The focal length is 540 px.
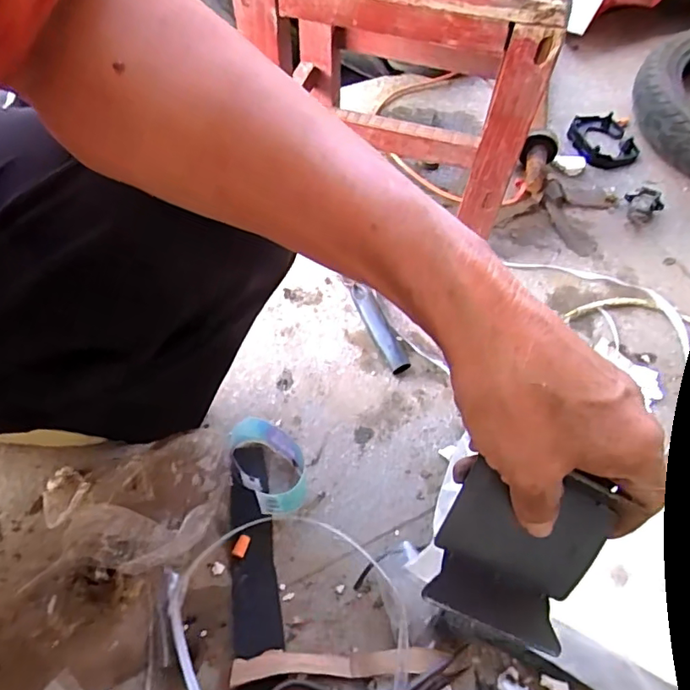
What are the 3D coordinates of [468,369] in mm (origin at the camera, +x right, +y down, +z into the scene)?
(45, 9, 196)

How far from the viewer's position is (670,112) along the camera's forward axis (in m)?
0.706

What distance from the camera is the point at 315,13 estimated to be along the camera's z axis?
46.8 centimetres

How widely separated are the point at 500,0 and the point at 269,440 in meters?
0.416

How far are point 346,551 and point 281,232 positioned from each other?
1.102ft

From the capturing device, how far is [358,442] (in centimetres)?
52.1

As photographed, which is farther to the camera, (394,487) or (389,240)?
(394,487)

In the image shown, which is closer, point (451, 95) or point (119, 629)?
point (119, 629)

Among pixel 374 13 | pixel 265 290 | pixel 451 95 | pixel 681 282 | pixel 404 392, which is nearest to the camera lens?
pixel 265 290

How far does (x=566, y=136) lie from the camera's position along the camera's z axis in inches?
30.06

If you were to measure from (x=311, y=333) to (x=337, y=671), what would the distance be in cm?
31.7

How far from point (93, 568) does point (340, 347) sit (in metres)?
0.302

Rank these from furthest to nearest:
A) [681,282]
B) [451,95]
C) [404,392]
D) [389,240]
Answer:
[451,95] > [681,282] > [404,392] > [389,240]

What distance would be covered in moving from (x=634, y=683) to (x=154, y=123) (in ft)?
1.566

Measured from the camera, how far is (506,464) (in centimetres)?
20.9

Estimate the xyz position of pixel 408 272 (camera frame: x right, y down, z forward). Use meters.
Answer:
(0.023, -0.026, 0.197)

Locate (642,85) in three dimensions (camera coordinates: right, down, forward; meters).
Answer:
(0.420, -0.367, 0.762)

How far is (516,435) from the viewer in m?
0.200

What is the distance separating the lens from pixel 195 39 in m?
0.203

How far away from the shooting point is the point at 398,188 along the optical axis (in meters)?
0.199

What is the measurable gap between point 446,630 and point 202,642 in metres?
0.193

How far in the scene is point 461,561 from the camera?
0.869 ft

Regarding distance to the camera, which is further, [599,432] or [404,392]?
[404,392]
